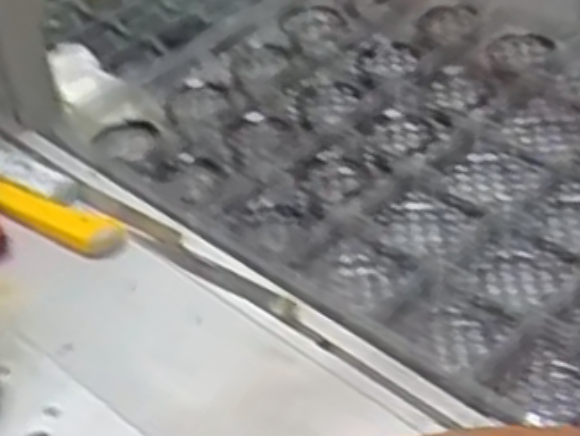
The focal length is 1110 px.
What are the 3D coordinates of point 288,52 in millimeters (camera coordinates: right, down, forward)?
(-1, -118, 809)

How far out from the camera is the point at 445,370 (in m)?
0.555

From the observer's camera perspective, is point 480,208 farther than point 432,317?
Yes

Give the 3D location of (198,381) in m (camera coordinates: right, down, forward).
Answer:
(-0.046, 0.082, 0.561)

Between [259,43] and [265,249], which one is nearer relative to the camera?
[265,249]

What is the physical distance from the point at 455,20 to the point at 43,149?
0.295 m

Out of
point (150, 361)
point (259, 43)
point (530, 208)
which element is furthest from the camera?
point (259, 43)

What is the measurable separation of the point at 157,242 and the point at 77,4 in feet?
1.824

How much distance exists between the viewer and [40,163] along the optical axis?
2.337ft

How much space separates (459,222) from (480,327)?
0.288 ft

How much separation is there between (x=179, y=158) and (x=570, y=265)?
10.31 inches

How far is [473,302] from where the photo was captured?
0.582 m

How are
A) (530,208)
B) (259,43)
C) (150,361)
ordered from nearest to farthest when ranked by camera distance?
1. (150,361)
2. (530,208)
3. (259,43)

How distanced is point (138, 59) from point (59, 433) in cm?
65.3

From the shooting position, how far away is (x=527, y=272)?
599 mm

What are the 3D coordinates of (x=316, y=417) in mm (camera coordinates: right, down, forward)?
(13, 95, 523)

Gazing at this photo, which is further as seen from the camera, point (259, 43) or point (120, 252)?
point (259, 43)

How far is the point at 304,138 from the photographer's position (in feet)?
2.372

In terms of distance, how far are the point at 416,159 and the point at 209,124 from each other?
0.149 meters

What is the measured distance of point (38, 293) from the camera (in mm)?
618

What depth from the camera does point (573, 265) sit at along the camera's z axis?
0.594 m

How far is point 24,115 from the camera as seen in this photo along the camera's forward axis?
2.514 ft

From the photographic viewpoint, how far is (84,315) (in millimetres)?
601
